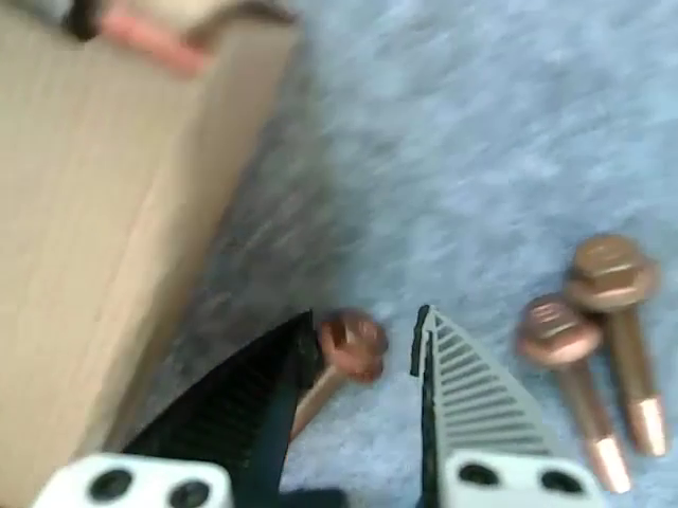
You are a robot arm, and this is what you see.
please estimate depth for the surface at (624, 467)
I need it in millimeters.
approximately 133 millimeters

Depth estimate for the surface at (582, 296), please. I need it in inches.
approximately 4.1 inches

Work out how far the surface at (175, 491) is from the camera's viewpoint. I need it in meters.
approximately 0.070 meters

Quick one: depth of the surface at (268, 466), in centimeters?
approximately 9.2 centimeters

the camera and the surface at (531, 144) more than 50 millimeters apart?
yes

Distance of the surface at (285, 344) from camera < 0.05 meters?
no

